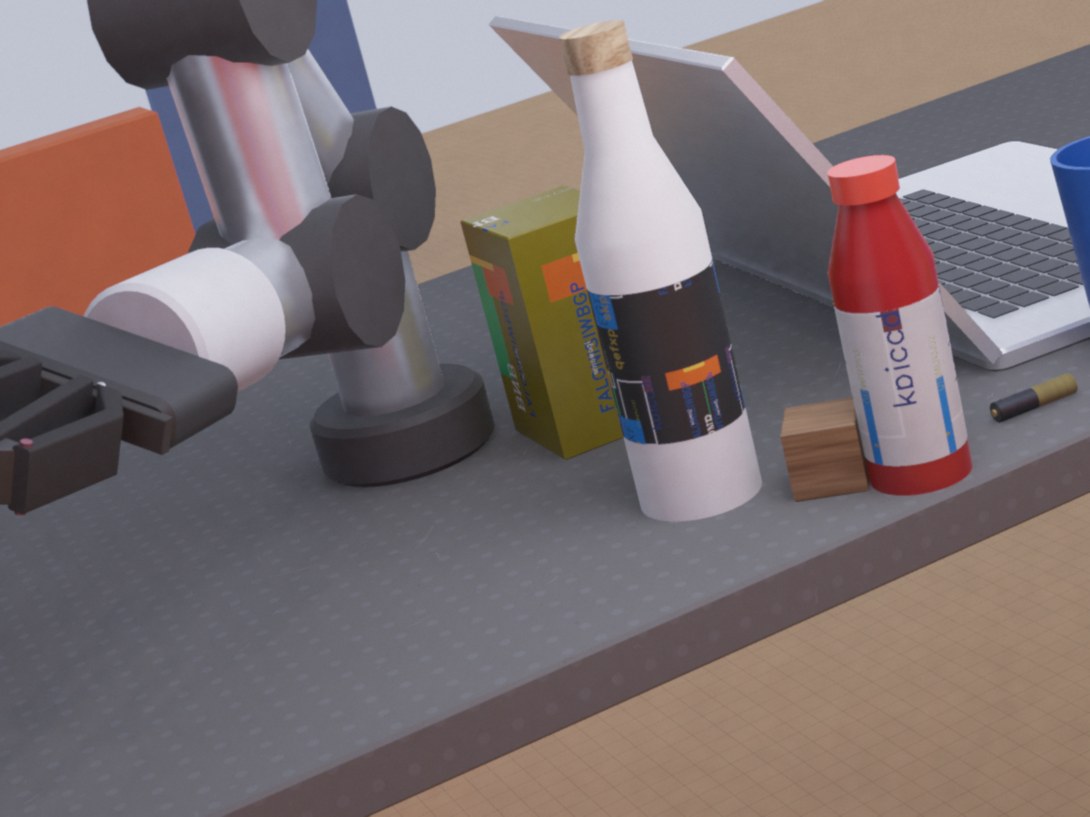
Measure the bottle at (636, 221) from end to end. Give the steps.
Actual size ≈ 23.5 cm
Edges: (589, 24), (708, 517)
Size in the image = √((708 - 589)² + (517 - 24)²) = 507 px
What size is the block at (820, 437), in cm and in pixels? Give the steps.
Actual size ≈ 4.6 cm
Edges: (814, 403), (832, 495)
Size in the image = √((832 - 814)² + (495 - 403)²) = 94 px
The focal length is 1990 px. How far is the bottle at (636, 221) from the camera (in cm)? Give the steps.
Depth = focal length · actual size / size in the image = 1990 · 23.5 / 507 = 92.2 cm
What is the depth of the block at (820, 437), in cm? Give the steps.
Depth = focal length · actual size / size in the image = 1990 · 4.6 / 94 = 97.4 cm
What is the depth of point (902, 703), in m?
2.075
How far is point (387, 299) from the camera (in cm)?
101.0
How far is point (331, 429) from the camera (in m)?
1.088
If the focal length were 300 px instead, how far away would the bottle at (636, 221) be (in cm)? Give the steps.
Depth = focal length · actual size / size in the image = 300 · 23.5 / 507 = 13.9 cm
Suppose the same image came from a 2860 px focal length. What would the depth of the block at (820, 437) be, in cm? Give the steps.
Depth = focal length · actual size / size in the image = 2860 · 4.6 / 94 = 140.0 cm
